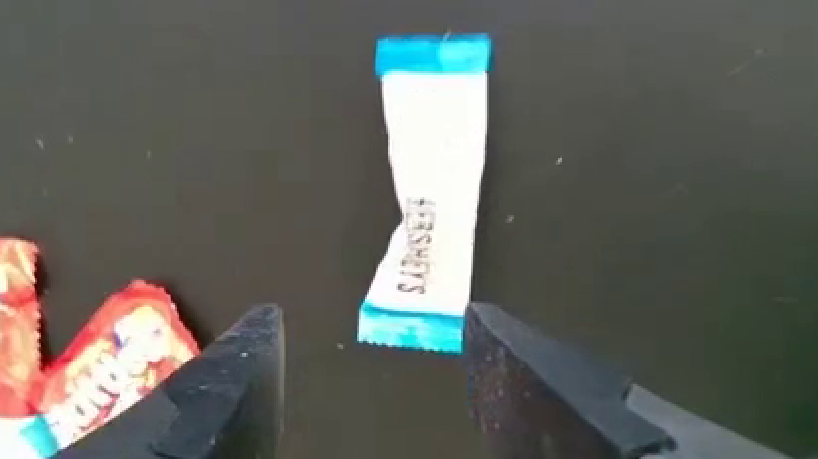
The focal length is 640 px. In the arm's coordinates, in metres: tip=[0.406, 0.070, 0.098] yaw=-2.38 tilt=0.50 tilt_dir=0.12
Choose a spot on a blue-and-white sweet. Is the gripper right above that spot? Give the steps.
Blue-and-white sweet: at (428, 190)
Spot straight below the gripper: (474, 266)
Gap right in the image ≈ -0.013 m
Gap up in the image ≈ 0.022 m
Image right, in the arm's axes = (cos(yaw), sin(yaw)) = (cos(-2.38), sin(-2.38)) = (-0.724, -0.690)
Image up, in the arm's axes = (-sin(yaw), cos(yaw)) = (0.690, -0.724)
Move = gap right × image right + gap up × image up = -0.013 × (-0.724, -0.690) + 0.022 × (0.690, -0.724) = (0.025, -0.007) m
Target = tip + move = (0.406, 0.070) + (0.025, -0.007) = (0.431, 0.063) m
Length of the move = √(0.025² + (-0.007)²) = 0.026 m
Lined up (within 0.02 m)? 0.026 ≥ 0.02, so no
